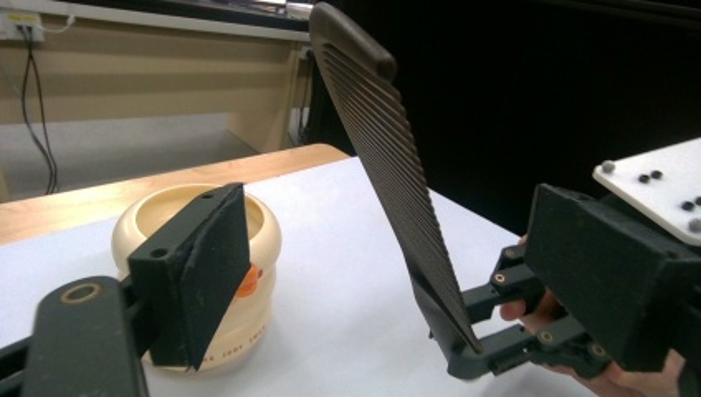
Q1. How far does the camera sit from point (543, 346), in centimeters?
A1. I'd say 17.0 centimeters.

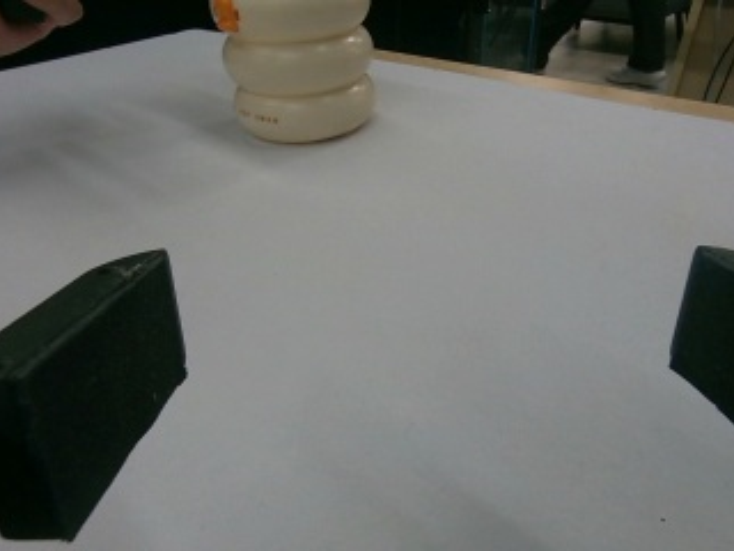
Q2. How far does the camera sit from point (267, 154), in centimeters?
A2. I'd say 33.8 centimeters.

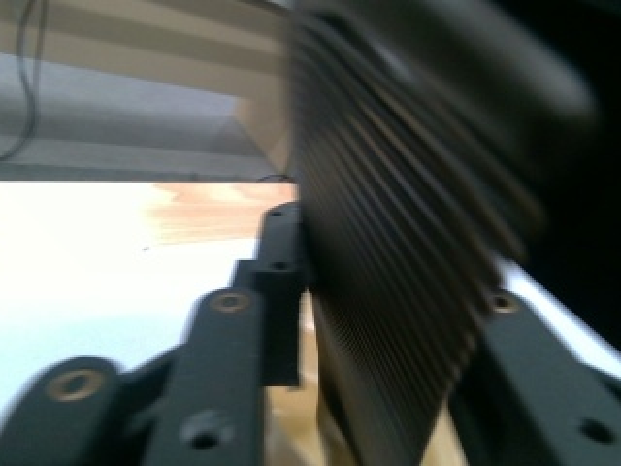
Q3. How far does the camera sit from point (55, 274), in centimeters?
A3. I'd say 22.5 centimeters.

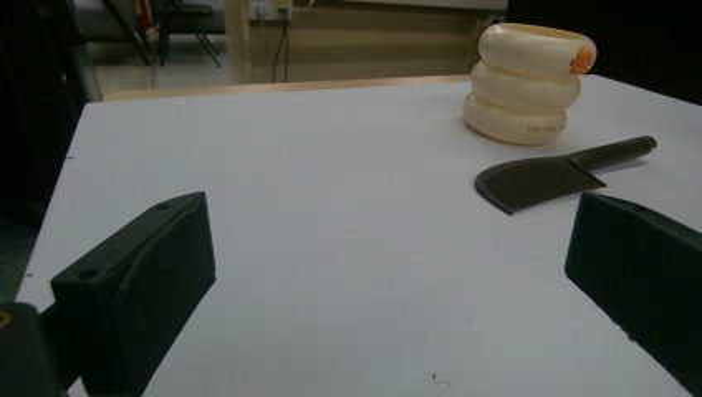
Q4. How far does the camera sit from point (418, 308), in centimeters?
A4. I'd say 17.4 centimeters.

